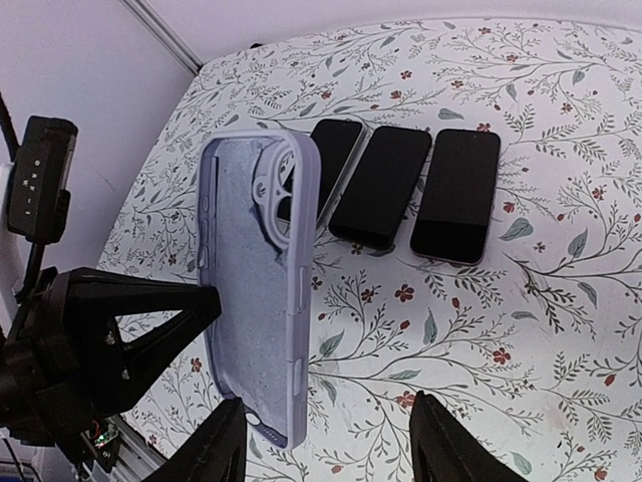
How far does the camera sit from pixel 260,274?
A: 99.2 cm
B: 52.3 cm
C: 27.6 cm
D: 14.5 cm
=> D
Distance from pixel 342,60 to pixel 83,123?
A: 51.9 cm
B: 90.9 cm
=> A
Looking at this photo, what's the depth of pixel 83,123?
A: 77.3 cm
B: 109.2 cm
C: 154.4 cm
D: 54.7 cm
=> D
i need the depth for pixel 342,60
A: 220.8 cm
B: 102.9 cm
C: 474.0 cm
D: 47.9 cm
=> D
